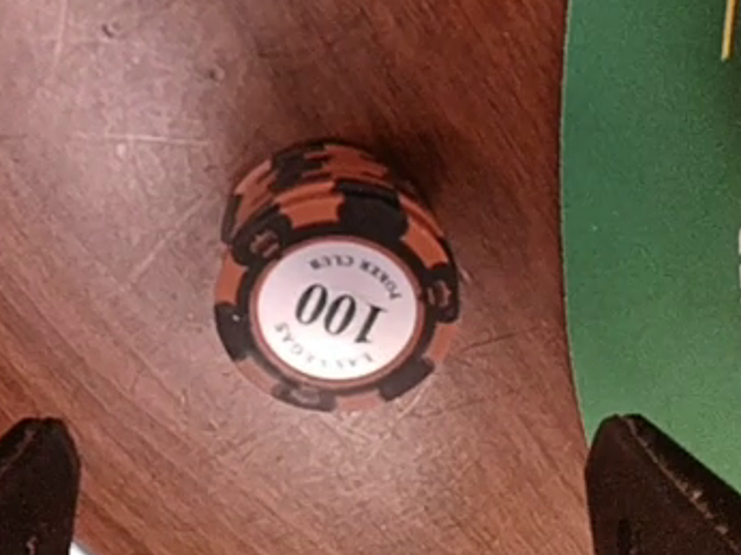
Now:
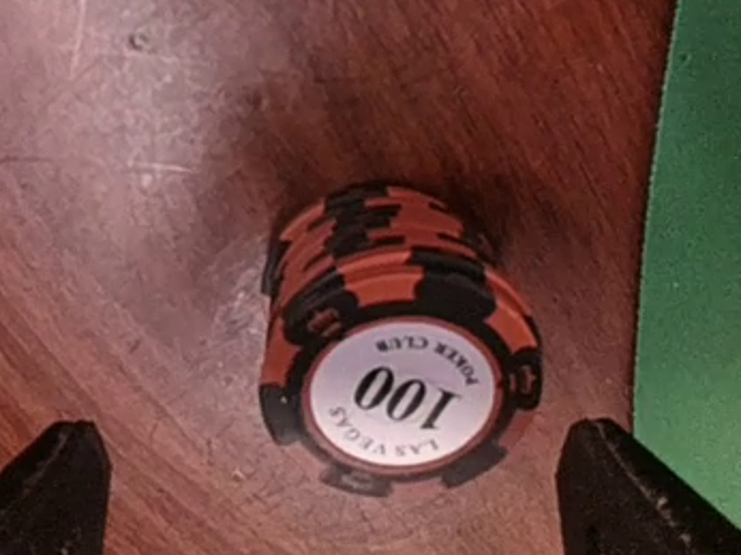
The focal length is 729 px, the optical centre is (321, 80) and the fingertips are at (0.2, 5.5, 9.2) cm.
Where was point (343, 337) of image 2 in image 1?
[281, 256]
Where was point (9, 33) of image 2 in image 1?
[2, 27]
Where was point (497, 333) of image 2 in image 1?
[413, 250]
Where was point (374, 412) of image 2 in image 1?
[313, 327]
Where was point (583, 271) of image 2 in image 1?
[507, 217]
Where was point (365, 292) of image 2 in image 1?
[296, 215]
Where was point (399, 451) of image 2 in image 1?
[339, 364]
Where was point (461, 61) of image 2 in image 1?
[384, 33]
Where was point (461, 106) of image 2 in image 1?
[386, 72]
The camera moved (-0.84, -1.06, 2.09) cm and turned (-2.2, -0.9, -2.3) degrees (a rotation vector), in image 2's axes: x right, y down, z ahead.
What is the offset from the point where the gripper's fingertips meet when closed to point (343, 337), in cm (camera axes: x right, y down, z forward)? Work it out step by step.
In image 1: (281, 256)
Lens distortion: small
Without the rotation = (281, 256) rotated by (2.2, 0.9, 2.3) degrees = (286, 225)
Disparity in y = 225 − 337 = -112 px
Pixels from centre = 225 − 80 = 145 px
Depth = (focal length × move down − pixels from centre × move ahead) ÷ disparity = (729 × (-1.06) − 145 × 2.09) ÷ (-112) = (-772.74 − 303.05) ÷ (-112) = -1075.79 ÷ (-112) = 9.6 cm
Right of the camera = (x − centre x) × depth ÷ focal length = (343 − 321) × 9.6 ÷ 729 = 0.3 cm
Down from the camera = (y − centre y) × depth ÷ focal length = (337 − 80) × 9.6 ÷ 729 = 3.4 cm
Offset = (right, down, depth) − fingertips = (0.3, 3.4, 9.6) − (0.2, 5.5, 9.2) = (0.1, -2.1, 0.4) cm
Would closing now pinch that exact spot? maybe
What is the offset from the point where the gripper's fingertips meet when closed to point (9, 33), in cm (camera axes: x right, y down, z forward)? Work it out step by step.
In image 1: (2, 27)
Lens distortion: large, but it has little effect on this depth
Without the rotation = (2, 27) rotated by (2.2, 0.9, 2.3) degrees = (17, -13)
Disparity in y = -13 − 33 = -46 px
Pixels from centre = -13 − 80 = -93 px
Depth = (focal length × move down − pixels from centre × move ahead) ÷ disparity = (729 × (-1.06) − (-93) × 2.09) ÷ (-46) = (-772.74 − (-194.37)) ÷ (-46) = -578.37 ÷ (-46) = 12.6 cm
Right of the camera ≈ -5.8 cm
Down from the camera ≈ -0.9 cm
Offset = (right, down, depth) − fingertips = (-5.8, -0.9, 12.6) − (0.2, 5.5, 9.2) = (-6.0, -6.4, 3.4) cm
Would closing now pinch that exact spot? no
